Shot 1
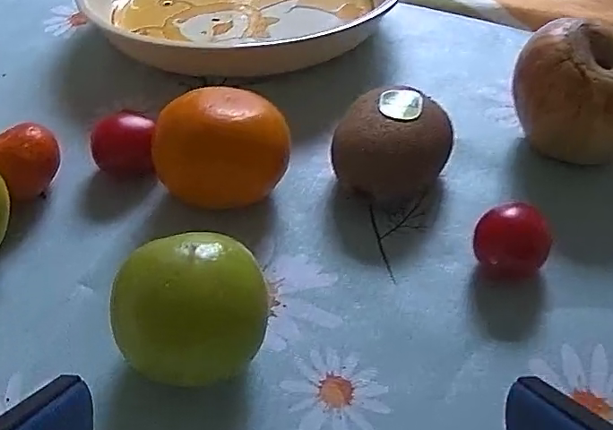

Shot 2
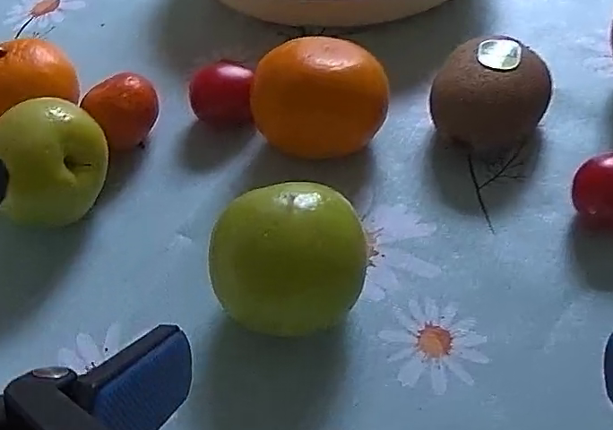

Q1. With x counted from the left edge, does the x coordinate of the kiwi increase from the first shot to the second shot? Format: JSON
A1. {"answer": "yes"}

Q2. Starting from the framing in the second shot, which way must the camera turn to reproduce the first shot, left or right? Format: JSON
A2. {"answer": "right"}

